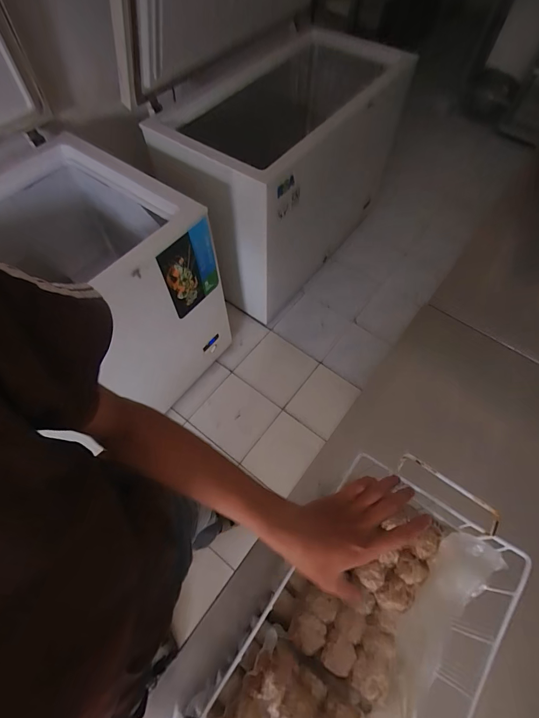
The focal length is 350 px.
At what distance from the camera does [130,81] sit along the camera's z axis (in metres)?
1.049

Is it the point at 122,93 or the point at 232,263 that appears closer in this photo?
the point at 122,93

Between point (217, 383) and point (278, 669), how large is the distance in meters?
1.281

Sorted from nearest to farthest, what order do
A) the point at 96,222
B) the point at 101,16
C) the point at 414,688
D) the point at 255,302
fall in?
the point at 414,688 < the point at 101,16 < the point at 96,222 < the point at 255,302

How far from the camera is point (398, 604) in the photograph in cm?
41.2

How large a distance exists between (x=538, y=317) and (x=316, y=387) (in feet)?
2.941

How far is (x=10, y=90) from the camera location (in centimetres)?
99.3

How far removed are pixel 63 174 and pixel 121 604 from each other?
135.7 cm

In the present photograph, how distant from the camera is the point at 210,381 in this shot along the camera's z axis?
1.620m

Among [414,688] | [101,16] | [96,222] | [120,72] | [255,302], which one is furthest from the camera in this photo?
[255,302]

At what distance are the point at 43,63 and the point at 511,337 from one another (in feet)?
5.092

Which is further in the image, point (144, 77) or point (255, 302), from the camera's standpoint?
point (255, 302)

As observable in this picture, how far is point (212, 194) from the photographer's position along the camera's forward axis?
121.1cm

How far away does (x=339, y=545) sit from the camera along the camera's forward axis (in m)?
0.386

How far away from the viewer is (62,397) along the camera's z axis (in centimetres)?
30.1

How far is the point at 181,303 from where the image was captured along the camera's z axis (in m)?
1.149

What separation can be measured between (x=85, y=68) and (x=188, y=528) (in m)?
1.291

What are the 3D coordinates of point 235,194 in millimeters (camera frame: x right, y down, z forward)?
(-111, -540, 1144)

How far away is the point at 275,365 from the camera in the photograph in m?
1.696

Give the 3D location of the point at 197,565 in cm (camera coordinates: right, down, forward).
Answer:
(-26.3, 74.9, 126.4)

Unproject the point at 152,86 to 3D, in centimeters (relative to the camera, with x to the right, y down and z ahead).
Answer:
(-37.1, -86.3, 110.3)

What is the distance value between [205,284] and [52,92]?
719mm

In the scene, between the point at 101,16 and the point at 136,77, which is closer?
the point at 101,16
